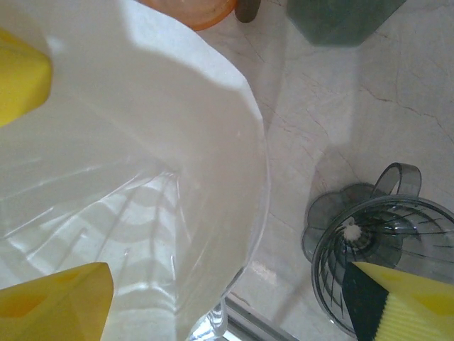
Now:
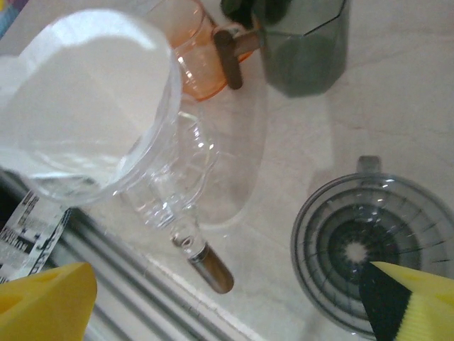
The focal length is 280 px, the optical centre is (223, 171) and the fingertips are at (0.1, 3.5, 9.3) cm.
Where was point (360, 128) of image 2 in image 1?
[386, 101]
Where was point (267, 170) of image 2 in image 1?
[275, 137]
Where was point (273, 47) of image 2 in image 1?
out of view
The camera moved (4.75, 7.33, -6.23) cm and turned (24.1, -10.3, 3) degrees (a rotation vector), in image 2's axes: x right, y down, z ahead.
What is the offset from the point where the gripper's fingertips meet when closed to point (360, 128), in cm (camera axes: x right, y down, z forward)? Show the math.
In image 1: (386, 101)
Lens distortion: small
Without the rotation = (386, 101) rotated by (-24.1, 10.3, -3) degrees = (456, 209)
Disparity in x = 456 - 360 = 96 px
Pixels from centre = 456 - 223 = 233 px
Depth = (focal length · move right - pixels from centre · move ahead) / disparity = (280 · 4.75 - 233 · (-6.23)) / 96 = (1330 - (-1451.59)) / 96 = 2781.59 / 96 = 29.0 cm
Right of the camera = (x - centre x) · depth / focal length = (360 - 223) · 29.0 / 280 = 14.2 cm
Down from the camera = (y - centre y) · depth / focal length = (128 - 171) · 29.0 / 280 = -4.5 cm
Offset = (right, down, depth) - fingertips = (14.2, -4.5, 29.0) - (0.1, 3.5, 9.3) = (14.1, -8.0, 19.7) cm
Would the fingertips close on that exact spot? no
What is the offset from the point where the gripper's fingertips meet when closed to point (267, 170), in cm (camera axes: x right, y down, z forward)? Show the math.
In image 1: (275, 137)
Lens distortion: small
Without the rotation = (275, 137) rotated by (-24.1, 10.3, -3) degrees = (335, 255)
Disparity in y = 255 - 170 = 85 px
Pixels from centre = 255 - 171 = 84 px
Depth = (focal length · move down - pixels from centre · move ahead) / disparity = (280 · 7.33 - 84 · (-6.23)) / 85 = (2052.4 - (-523.32)) / 85 = 2575.72 / 85 = 30.3 cm
Right of the camera = (x - centre x) · depth / focal length = (267 - 223) · 30.3 / 280 = 4.8 cm
Down from the camera = (y - centre y) · depth / focal length = (170 - 171) · 30.3 / 280 = -0.1 cm
Offset = (right, down, depth) - fingertips = (4.8, -0.1, 30.3) - (0.1, 3.5, 9.3) = (4.7, -3.6, 21.0) cm
Would the fingertips close on that exact spot? no
